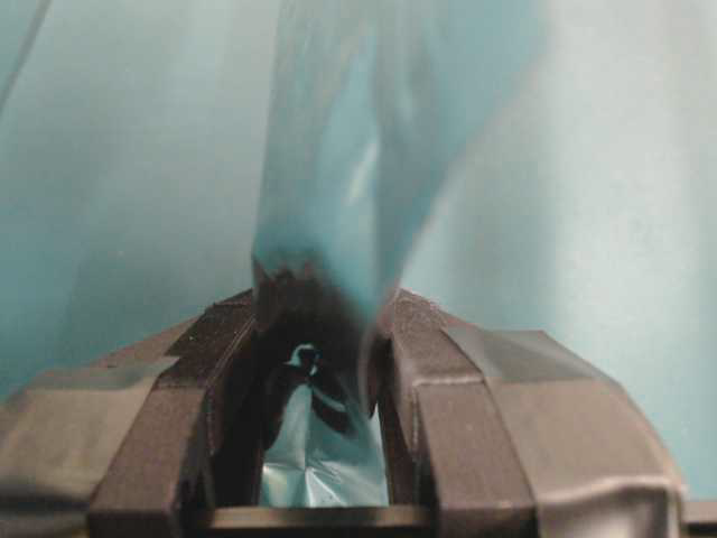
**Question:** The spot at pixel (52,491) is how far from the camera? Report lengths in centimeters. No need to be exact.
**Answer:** about 7cm

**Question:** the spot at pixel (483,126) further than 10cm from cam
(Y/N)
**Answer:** Y

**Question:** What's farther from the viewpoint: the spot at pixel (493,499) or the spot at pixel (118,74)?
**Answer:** the spot at pixel (118,74)

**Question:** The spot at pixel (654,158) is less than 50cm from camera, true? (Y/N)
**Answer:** Y

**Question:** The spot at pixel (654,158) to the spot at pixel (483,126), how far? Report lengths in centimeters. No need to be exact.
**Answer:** about 5cm

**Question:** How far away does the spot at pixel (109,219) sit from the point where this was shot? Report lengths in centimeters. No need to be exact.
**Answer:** about 17cm

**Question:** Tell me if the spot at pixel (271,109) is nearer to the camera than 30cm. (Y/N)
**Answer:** Y

